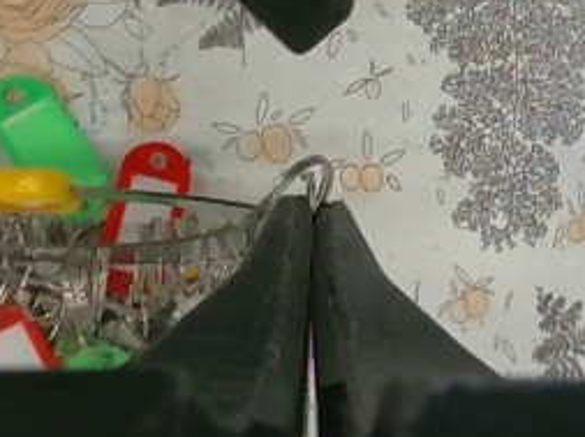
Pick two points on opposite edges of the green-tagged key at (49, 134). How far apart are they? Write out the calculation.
Actual span ~ 2.1 cm
Edge pixels: (11, 160), (73, 119)
Span in pixels = sqrt((73 - 11)**2 + (160 - 119)**2) = 74 px
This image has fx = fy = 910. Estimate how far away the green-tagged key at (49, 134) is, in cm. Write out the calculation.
Distance from the camera = focal length * actual span / span in pixels = 910 * 2.1 / 74 = 25.8 cm
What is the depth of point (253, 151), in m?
0.300
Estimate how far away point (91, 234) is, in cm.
27.0
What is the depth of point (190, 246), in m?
0.282
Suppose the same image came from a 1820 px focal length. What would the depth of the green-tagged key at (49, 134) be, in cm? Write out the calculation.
Distance from the camera = focal length * actual span / span in pixels = 1820 * 2.1 / 74 = 51.6 cm
